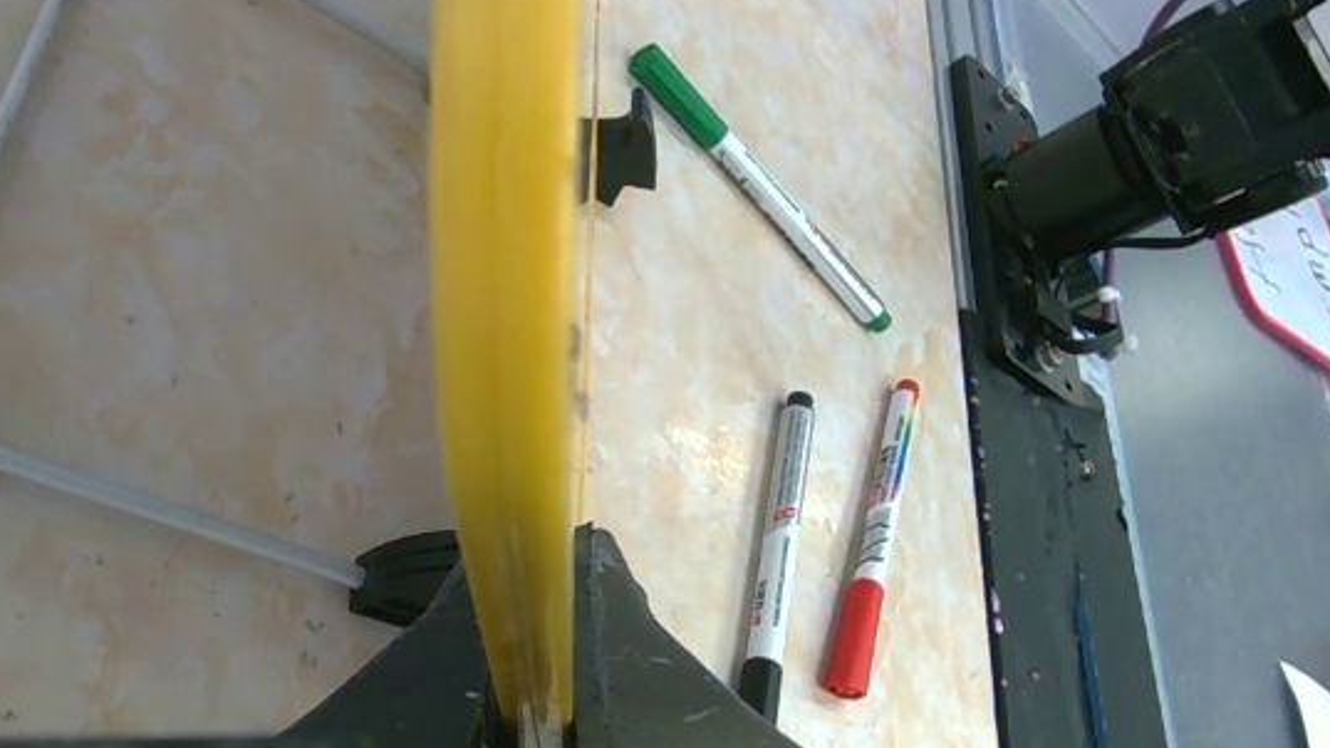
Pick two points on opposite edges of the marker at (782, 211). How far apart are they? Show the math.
True span ≈ 14.0 cm
Edges: (638, 52), (886, 325)
Span in pixels = √((886 - 638)² + (325 - 52)²) = 369 px
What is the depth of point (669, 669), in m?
0.099
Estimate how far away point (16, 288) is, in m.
0.208
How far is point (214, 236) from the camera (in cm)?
24.0
